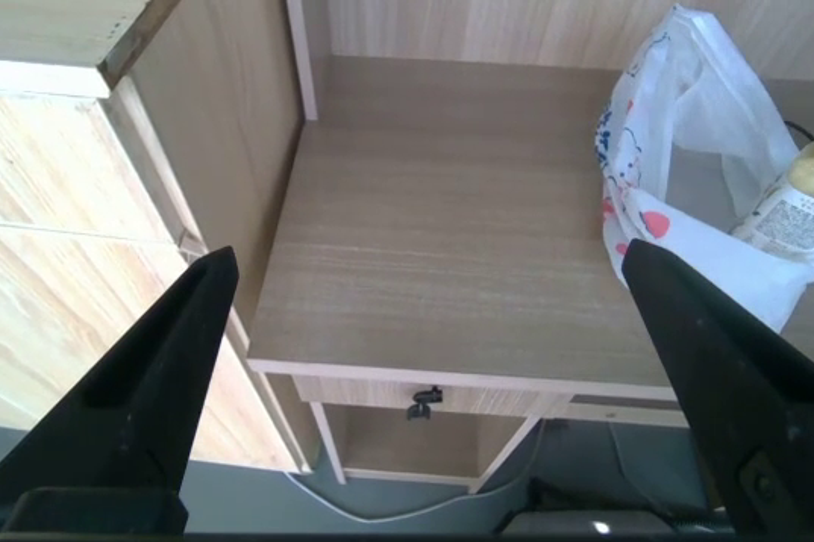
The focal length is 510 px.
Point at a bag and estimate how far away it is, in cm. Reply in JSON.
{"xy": [696, 150], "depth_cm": 58.3}
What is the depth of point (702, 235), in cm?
42.1
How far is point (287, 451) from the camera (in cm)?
86.9
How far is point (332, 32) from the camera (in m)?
0.667
